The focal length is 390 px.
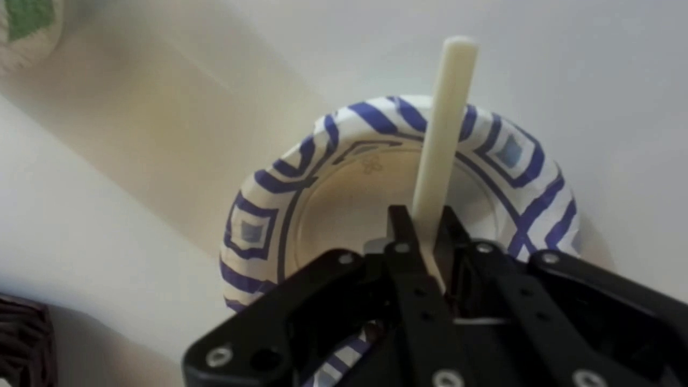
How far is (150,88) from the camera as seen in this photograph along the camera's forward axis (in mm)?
166

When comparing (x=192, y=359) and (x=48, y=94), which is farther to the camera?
(x=48, y=94)

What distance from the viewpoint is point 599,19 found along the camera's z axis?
162mm

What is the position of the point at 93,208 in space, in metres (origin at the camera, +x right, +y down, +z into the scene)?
(-0.119, 0.007, 0.185)

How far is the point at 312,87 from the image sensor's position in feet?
0.55

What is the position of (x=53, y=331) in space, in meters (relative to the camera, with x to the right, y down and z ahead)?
(-0.152, 0.071, 0.204)

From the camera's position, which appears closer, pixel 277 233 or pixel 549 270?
pixel 549 270

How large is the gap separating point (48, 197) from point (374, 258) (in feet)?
0.52

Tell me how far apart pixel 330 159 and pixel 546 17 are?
106 mm

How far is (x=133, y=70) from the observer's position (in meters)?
0.16

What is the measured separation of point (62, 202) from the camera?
0.18m

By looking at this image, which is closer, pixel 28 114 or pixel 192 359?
pixel 192 359

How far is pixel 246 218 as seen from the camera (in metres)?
0.16

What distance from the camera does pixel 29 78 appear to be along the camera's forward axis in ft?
0.53

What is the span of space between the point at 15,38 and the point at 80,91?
43 mm

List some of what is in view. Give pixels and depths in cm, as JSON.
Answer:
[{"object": "patterned bowl", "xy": [251, 233], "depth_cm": 15.8}, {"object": "spoon", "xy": [444, 123], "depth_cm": 13.4}]

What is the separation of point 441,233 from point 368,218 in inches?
1.89

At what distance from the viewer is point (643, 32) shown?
0.542 ft
